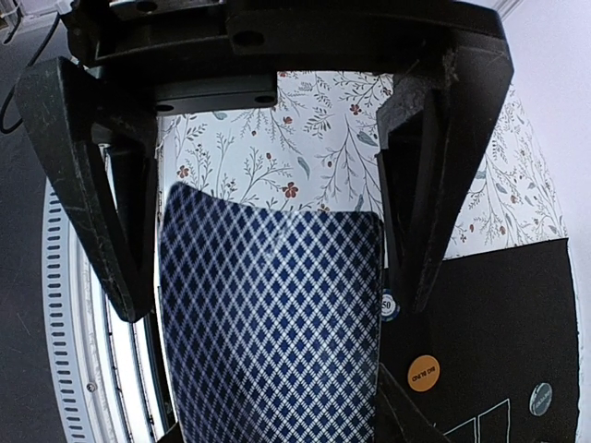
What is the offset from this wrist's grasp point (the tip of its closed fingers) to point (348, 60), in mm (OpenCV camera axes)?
(17, -109, 7)

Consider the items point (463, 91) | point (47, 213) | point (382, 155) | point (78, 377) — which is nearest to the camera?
point (463, 91)

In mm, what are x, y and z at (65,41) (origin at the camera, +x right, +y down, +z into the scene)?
(-378, -288, 357)

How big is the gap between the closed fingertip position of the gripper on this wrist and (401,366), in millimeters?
306

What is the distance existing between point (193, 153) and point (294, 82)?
0.176 m

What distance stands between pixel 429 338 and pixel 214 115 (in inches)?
15.54

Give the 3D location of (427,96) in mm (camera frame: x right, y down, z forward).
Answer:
(34, -32, 73)

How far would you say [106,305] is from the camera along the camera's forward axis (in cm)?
29.1

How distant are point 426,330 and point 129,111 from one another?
0.391m

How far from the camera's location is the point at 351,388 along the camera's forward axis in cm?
6.7

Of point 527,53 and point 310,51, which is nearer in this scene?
point 310,51

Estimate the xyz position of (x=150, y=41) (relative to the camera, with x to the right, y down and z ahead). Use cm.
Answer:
(-4.0, -4.9, 7.0)

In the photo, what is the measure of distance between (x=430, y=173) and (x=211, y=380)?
0.072 metres

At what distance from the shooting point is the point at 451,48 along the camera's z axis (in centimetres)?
5.8

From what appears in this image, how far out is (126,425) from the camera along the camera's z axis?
0.257 m

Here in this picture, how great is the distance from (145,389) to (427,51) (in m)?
0.364

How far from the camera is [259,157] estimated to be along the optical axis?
375 millimetres

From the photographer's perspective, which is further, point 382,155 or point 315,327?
point 382,155

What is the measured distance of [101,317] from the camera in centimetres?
28.4

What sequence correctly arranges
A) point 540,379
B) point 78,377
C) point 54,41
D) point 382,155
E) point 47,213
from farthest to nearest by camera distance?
point 540,379
point 54,41
point 47,213
point 78,377
point 382,155

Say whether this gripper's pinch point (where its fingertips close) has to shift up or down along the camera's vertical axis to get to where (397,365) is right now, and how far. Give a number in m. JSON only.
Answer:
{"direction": "down", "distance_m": 0.124}

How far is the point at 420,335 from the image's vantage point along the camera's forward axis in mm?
357

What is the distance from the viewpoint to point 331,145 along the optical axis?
40.2 centimetres

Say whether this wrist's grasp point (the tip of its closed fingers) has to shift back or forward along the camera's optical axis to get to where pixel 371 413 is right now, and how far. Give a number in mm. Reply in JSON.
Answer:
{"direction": "back", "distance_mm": 28}

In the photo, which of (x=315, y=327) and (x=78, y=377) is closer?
(x=315, y=327)

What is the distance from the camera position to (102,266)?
7.3 centimetres
